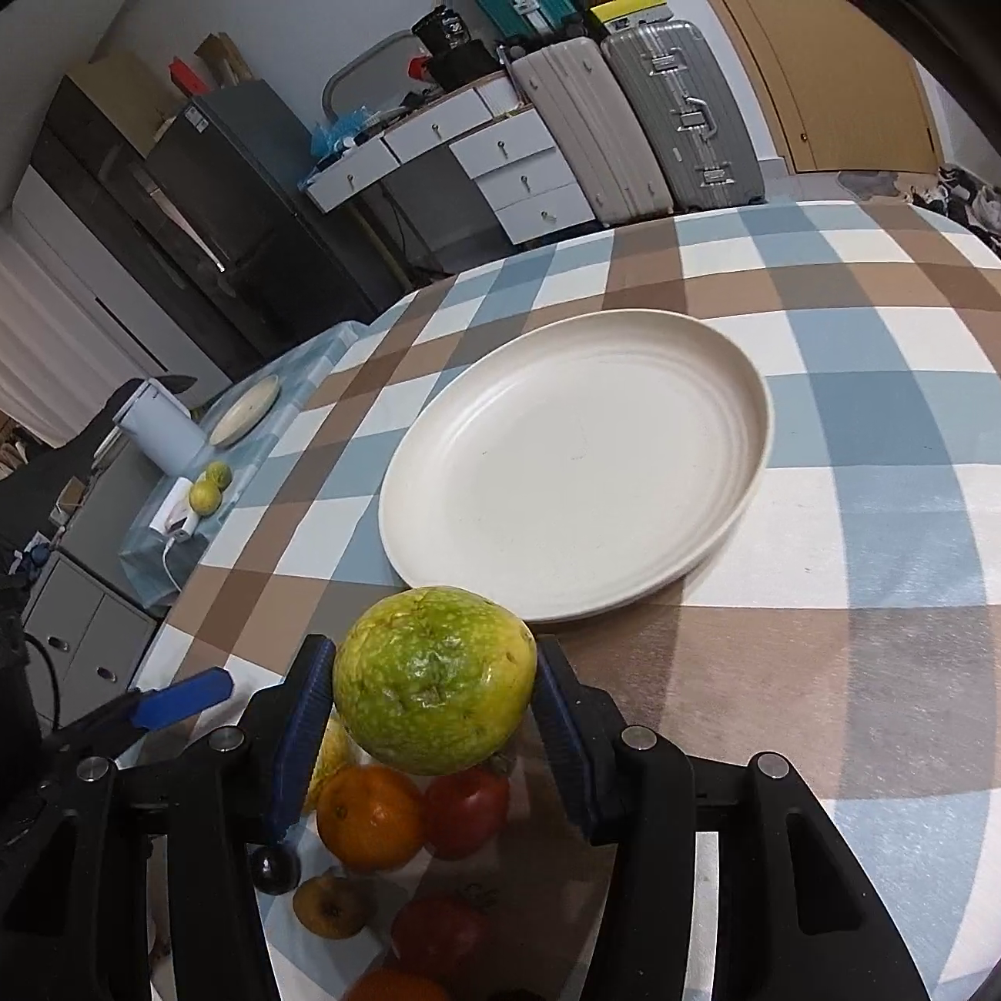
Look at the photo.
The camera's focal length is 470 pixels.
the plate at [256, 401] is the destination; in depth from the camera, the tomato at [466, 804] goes farther
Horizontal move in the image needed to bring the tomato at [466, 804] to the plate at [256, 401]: left.
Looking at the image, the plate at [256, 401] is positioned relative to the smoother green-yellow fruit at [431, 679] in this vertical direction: up.
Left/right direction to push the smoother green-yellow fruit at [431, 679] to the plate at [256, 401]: left.
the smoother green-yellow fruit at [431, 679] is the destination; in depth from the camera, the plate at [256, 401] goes closer
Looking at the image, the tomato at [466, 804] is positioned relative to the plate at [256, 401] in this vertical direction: down.
